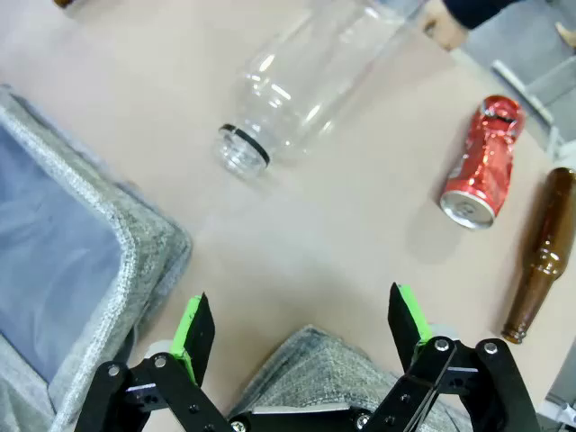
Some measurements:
### distance the spot at pixel column 406, row 319 and the spot at pixel column 372, row 41
Use cm. Answer in JSON.
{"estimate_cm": 27.2}

### distance the spot at pixel column 228, row 339 and the spot at pixel column 337, row 26
Use cm. Answer in JSON.
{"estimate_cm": 29.8}

### distance the spot at pixel column 237, row 230 and the spot at pixel column 344, row 237
Use cm. Answer in JSON.
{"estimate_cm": 8.3}

